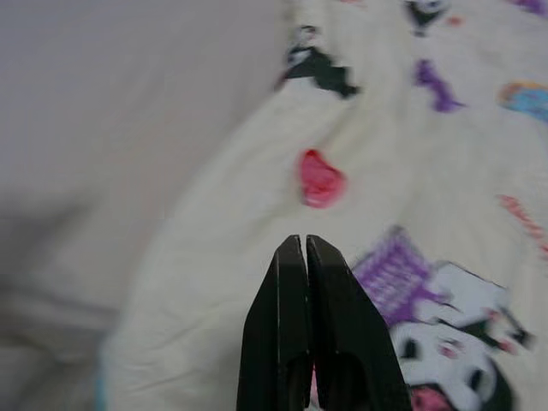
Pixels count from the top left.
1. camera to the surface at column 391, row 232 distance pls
38.0 cm.
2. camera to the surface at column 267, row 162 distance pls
38.9 cm.
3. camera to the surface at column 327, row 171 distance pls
40.9 cm.
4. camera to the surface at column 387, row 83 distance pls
52.3 cm.
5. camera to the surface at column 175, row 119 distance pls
48.9 cm.
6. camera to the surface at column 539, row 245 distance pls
41.4 cm.
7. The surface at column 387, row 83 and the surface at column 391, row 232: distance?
26.0 cm.
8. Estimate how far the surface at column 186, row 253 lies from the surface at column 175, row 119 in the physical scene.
23.5 cm.
